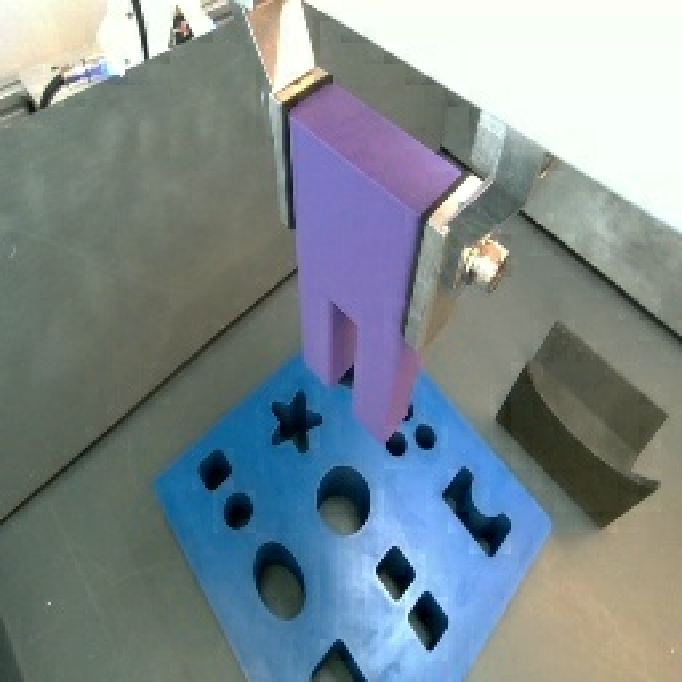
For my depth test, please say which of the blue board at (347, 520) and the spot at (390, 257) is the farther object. the blue board at (347, 520)
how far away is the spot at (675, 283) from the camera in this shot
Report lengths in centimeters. 47.0 centimeters
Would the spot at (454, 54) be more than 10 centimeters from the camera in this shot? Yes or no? no
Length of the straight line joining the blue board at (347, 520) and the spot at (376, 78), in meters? 0.358 meters
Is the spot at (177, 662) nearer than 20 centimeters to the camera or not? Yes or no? no
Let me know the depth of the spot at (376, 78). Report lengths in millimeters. 468 millimeters
